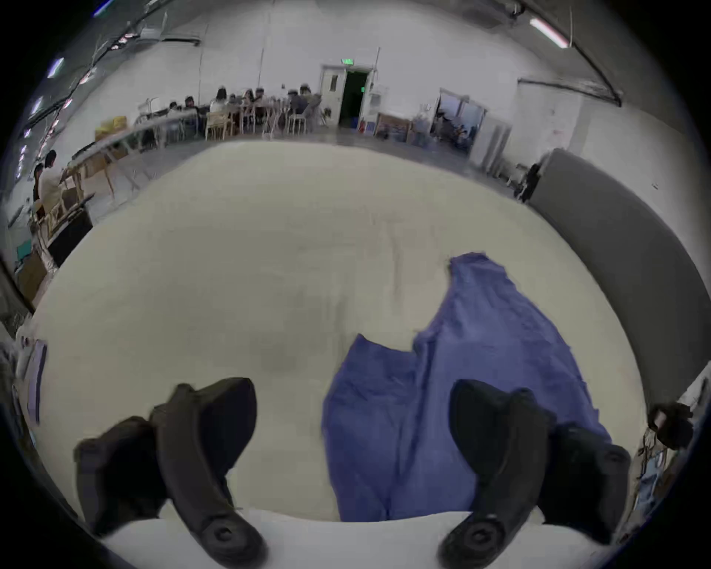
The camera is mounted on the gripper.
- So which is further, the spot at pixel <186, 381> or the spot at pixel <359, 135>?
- The spot at pixel <359, 135>.
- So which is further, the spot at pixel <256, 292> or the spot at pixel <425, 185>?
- The spot at pixel <425, 185>.
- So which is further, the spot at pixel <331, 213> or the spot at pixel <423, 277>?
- The spot at pixel <331, 213>.
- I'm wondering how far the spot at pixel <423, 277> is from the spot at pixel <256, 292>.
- Approx. 9.6 in.
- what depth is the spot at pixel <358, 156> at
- Approx. 31.7 in.
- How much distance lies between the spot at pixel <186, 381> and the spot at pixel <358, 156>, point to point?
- Approx. 37.2 in.
